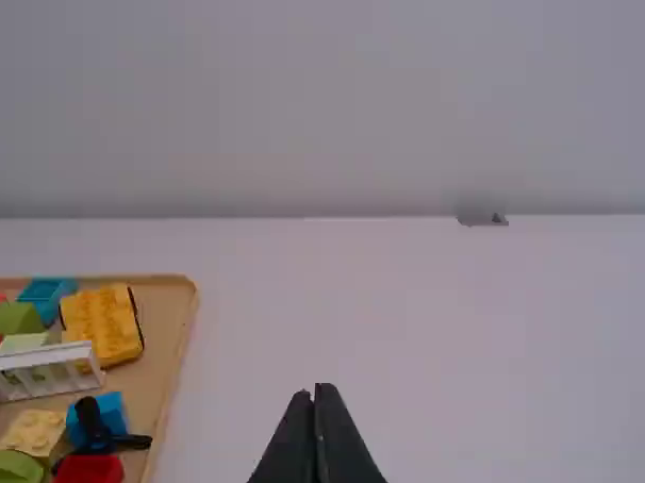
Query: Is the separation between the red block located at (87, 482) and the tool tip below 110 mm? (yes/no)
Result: No
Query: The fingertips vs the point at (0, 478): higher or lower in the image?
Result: Higher
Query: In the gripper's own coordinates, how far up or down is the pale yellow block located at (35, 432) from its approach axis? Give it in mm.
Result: 146 mm down
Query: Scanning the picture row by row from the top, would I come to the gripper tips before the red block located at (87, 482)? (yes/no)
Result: Yes
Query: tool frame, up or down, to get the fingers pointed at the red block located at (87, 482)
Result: Down
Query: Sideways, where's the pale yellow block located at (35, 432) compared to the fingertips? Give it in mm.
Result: 181 mm left
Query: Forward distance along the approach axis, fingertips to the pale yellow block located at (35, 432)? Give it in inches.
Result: ~4.8 in
